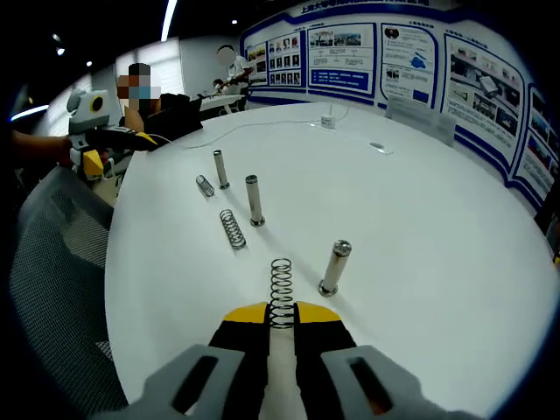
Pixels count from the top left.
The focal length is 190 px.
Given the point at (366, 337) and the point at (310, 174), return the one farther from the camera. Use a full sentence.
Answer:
Comparing the point at (366, 337) with the point at (310, 174), the object at greater depth is the point at (310, 174).
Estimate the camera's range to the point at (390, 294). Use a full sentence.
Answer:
The point at (390, 294) lies at roughly 13.6cm from the camera.
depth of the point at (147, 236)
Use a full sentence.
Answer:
The camera sees the point at (147, 236) at a depth of 19.2cm.
